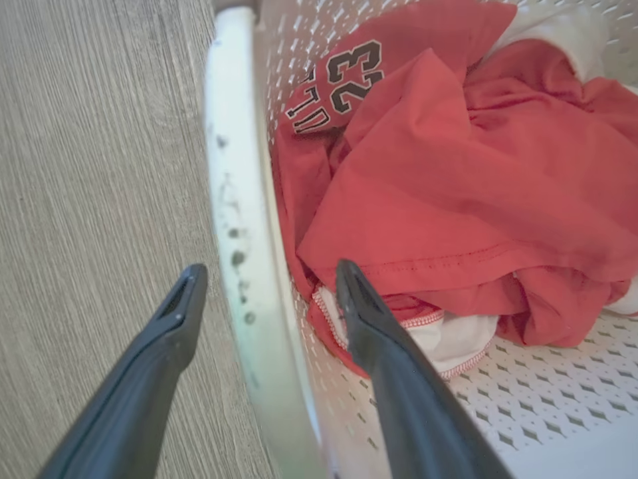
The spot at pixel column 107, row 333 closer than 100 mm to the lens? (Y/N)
N
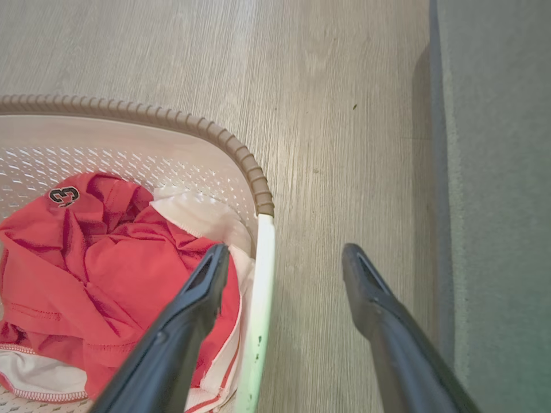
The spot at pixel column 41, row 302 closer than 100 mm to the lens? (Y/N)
N
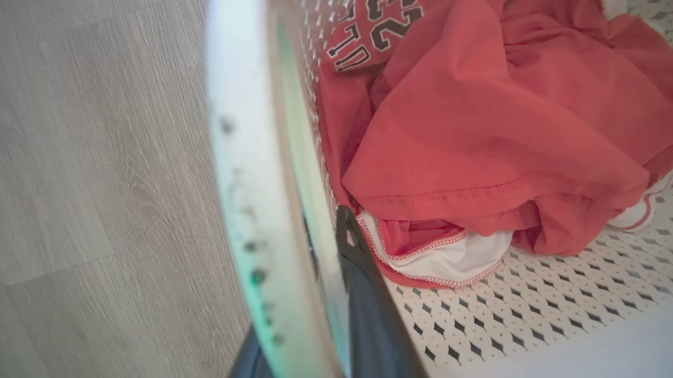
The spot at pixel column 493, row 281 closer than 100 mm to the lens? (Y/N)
N
